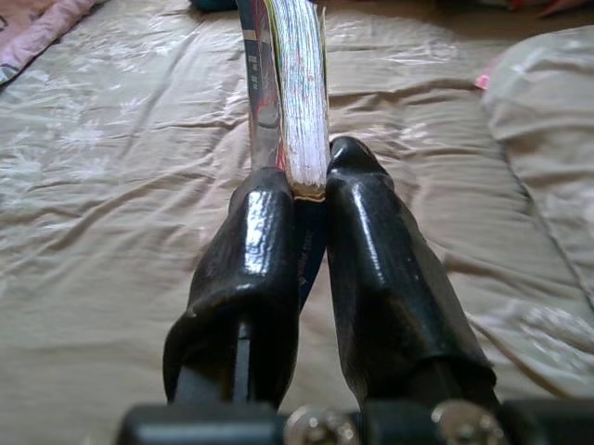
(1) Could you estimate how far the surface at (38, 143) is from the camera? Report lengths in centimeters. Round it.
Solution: Approximately 61 cm
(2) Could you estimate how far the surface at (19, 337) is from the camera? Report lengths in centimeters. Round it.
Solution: Approximately 37 cm
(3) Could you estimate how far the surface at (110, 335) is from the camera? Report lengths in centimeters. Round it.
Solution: Approximately 37 cm
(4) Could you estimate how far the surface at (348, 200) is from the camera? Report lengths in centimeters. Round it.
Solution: Approximately 7 cm
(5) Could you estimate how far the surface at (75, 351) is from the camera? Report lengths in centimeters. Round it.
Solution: Approximately 36 cm
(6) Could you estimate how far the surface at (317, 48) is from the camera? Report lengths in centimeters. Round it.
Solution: Approximately 9 cm
